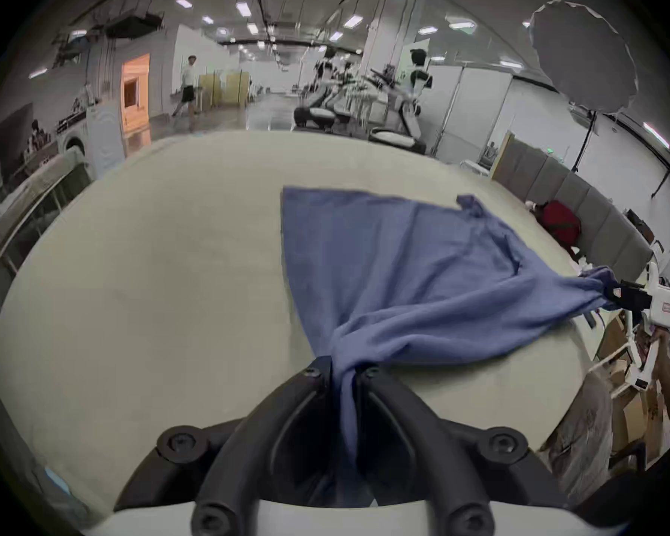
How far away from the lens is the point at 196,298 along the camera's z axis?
0.195 m

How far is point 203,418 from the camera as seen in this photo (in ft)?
0.391

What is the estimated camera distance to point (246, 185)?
15.11 inches

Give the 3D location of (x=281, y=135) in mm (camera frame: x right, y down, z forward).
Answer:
(-227, -545, 755)

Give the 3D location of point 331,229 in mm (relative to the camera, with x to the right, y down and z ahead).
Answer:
(-5, -49, 269)

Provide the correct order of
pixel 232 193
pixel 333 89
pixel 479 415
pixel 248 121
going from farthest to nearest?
pixel 248 121
pixel 333 89
pixel 232 193
pixel 479 415

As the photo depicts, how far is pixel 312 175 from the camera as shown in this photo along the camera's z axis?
460 millimetres

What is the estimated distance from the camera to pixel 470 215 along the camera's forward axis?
45.2 cm

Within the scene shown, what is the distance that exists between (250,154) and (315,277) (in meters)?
0.520

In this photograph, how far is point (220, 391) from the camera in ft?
0.455

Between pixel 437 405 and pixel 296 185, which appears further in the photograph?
pixel 296 185

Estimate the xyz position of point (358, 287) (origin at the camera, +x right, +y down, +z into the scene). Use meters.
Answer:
(0.024, 0.020, 0.215)

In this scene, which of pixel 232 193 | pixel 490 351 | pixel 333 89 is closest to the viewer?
pixel 490 351

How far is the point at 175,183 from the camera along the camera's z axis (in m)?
0.367

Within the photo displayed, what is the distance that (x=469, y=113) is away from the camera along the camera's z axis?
2.105 meters

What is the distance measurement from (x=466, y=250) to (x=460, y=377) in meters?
0.199

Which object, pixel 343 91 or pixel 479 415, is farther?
pixel 343 91

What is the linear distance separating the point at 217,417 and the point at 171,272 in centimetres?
17.7

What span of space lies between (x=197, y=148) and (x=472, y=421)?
90.3 centimetres

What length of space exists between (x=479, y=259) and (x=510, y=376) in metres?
0.181

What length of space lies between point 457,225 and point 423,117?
404.5 cm

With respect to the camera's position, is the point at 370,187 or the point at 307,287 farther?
the point at 370,187

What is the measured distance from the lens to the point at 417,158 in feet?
2.851
